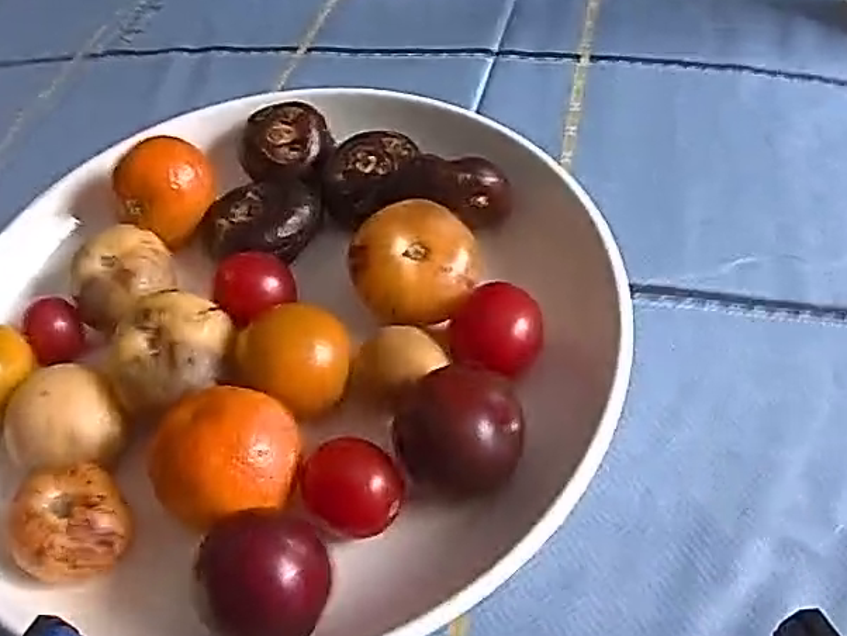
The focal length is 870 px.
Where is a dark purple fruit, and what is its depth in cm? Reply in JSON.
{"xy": [455, 428], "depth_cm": 24.8}
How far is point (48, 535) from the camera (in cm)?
24.1
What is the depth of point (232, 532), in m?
0.23
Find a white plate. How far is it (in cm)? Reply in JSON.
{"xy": [446, 555], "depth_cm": 25.2}
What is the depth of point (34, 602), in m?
0.24
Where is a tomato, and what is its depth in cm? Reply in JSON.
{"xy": [353, 486], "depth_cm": 24.9}
